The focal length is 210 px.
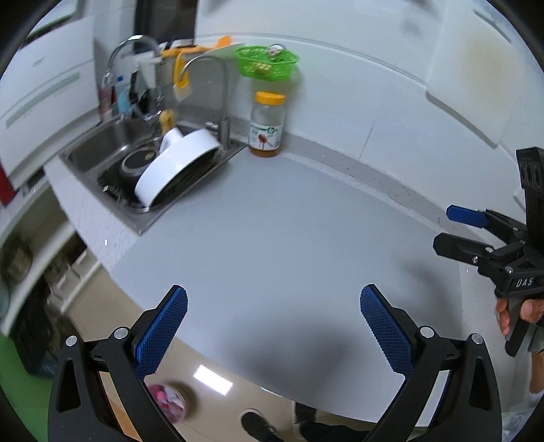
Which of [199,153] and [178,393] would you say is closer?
[199,153]

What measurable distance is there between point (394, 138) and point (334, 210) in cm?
25.5

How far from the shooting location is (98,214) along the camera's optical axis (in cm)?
35.1

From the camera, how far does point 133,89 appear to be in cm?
56.7

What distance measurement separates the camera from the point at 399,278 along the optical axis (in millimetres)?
366

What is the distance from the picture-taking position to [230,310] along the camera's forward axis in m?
0.290

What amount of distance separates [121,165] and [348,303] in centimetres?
65.4

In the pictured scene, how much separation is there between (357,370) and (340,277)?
16.7cm

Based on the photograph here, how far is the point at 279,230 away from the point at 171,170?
0.232 meters

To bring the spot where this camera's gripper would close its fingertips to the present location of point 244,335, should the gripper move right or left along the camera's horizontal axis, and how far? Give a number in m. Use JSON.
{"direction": "left", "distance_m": 0.043}

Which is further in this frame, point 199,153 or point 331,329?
point 199,153

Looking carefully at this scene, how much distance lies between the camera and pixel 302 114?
505mm

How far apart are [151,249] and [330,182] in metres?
0.446

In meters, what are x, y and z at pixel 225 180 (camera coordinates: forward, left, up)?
(0.470, 0.113, 0.114)

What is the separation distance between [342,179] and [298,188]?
0.493ft

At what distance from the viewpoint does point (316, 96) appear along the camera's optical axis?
451mm

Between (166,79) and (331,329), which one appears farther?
(166,79)

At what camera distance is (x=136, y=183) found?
0.443 meters

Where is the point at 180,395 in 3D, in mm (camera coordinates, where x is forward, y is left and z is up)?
(670, 436, -773)

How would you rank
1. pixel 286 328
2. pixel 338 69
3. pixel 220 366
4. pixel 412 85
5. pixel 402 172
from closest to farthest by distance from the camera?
pixel 220 366 < pixel 286 328 < pixel 412 85 < pixel 338 69 < pixel 402 172

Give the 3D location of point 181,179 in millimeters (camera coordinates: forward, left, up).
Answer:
(446, 217, 117)

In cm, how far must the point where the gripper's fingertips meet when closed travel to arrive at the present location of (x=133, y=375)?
9.9

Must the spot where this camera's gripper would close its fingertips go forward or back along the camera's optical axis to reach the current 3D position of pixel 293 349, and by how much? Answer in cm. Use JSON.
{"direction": "forward", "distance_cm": 13.5}

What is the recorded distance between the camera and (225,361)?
9.48 inches

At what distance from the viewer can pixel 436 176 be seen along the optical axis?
16.78 inches

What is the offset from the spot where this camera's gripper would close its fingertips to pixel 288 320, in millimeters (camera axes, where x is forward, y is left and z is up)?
(163, -22, -101)

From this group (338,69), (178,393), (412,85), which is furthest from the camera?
(178,393)
